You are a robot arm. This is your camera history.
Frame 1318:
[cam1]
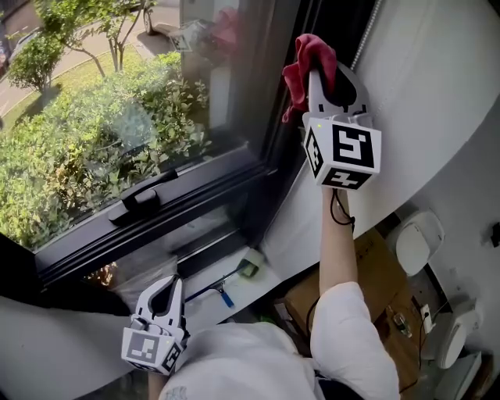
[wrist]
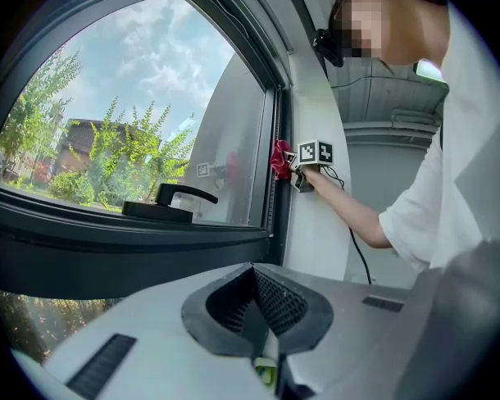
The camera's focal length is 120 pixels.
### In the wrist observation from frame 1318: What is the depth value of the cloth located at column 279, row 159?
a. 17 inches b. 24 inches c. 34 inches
a

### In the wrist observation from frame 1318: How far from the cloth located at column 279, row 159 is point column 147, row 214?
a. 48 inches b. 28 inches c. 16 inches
c

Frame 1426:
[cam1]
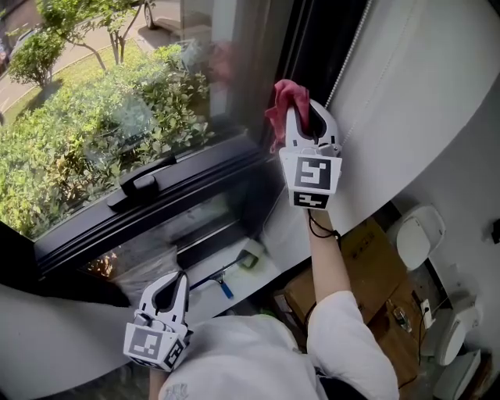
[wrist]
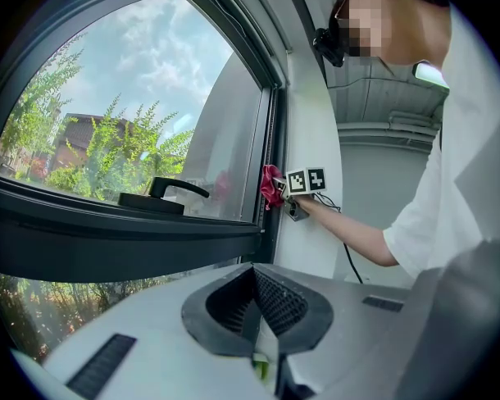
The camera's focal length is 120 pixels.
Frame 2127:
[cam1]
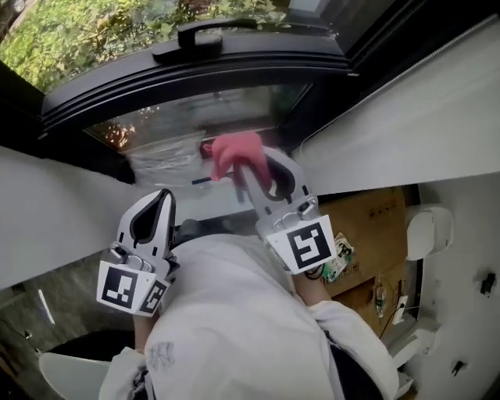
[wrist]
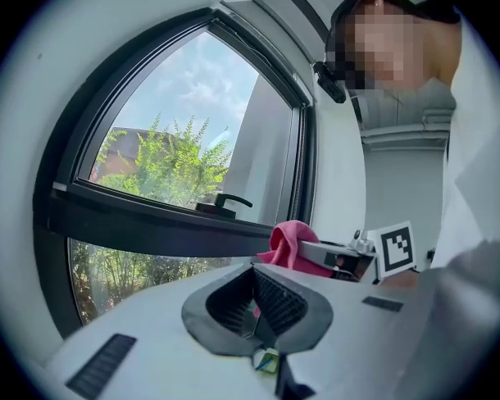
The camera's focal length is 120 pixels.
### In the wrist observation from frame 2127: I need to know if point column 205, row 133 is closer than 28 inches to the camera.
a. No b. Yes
b

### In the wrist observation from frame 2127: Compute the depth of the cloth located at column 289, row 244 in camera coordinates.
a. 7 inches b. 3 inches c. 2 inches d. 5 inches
a

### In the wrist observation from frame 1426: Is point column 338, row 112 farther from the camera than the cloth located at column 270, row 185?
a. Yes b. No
a

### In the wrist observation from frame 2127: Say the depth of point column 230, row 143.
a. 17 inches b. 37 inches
a

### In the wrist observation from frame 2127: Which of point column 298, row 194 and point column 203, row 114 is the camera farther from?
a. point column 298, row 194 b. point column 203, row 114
a

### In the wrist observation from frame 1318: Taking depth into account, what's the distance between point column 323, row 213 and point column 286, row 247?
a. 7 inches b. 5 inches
a

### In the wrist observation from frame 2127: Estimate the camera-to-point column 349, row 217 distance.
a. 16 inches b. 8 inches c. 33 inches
a

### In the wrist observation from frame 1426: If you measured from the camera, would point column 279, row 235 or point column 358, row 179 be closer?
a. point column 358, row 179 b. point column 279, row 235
b

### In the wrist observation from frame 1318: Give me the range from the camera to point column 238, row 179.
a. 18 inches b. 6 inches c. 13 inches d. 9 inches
a

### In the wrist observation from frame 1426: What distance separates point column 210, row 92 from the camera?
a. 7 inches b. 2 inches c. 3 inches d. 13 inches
d

